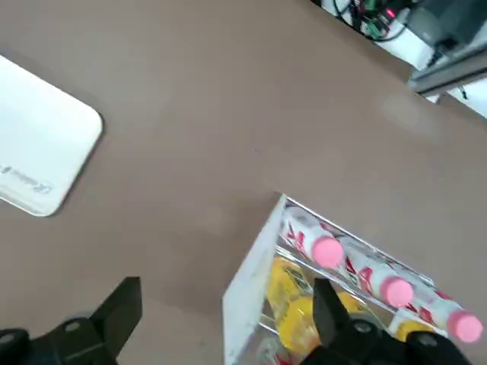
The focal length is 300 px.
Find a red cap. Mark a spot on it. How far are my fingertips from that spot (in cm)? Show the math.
Where the fingertips would meet: at (229, 282), depth ≈ 15.6 cm
Red cap: at (464, 325), depth ≈ 40.7 cm
Forward = object depth - fingertip depth = 40.7 - 15.6 = 25.1 cm
Right of the fingertips ≈ 31.4 cm
Down from the fingertips ≈ 14.2 cm
Straight-line distance = √(forward² + right² + down²) = √(25.1² + 31.4² + 14.2²) = 42.6 cm
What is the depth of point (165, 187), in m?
0.55
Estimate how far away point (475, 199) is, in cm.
60.8
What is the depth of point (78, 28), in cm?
52.2
